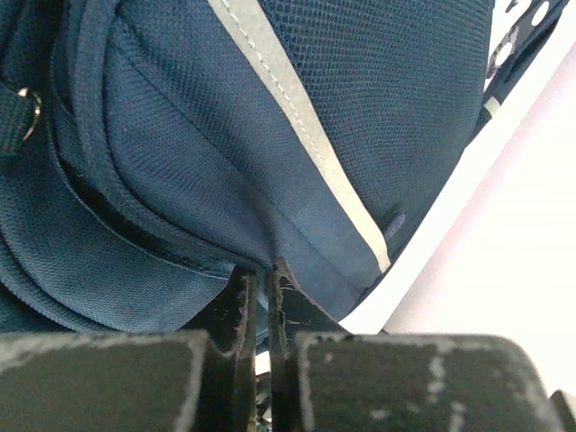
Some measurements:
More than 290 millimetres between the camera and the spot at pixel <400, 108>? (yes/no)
no
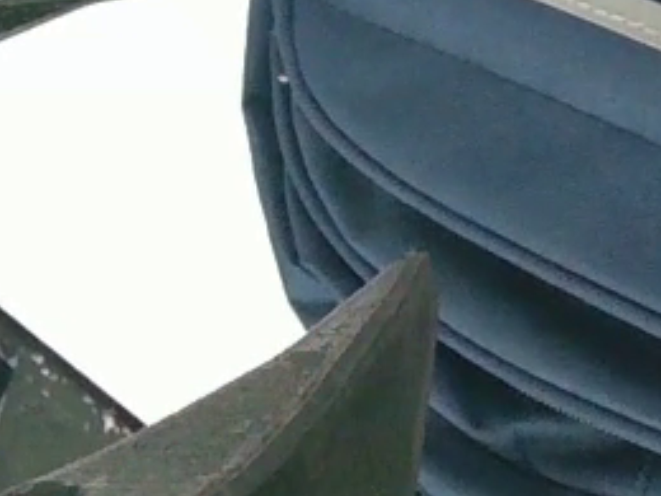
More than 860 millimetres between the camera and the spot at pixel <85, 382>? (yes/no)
no
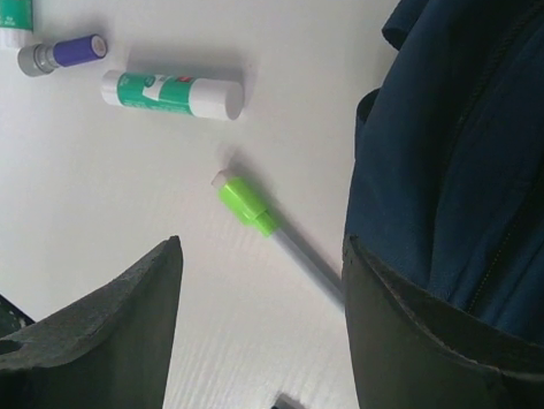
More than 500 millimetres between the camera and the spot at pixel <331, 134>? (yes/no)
no
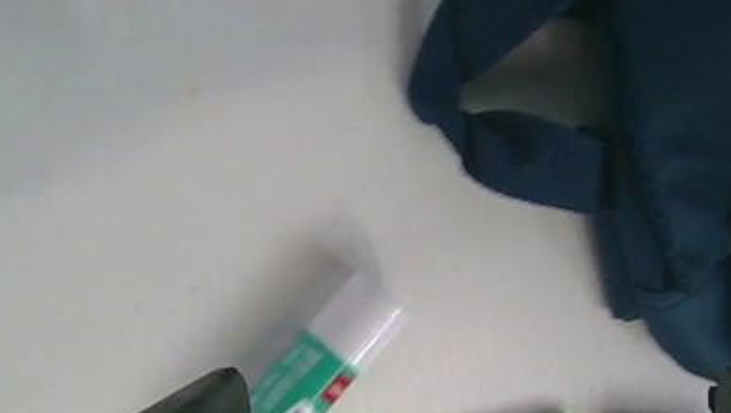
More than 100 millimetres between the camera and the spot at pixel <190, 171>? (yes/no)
yes
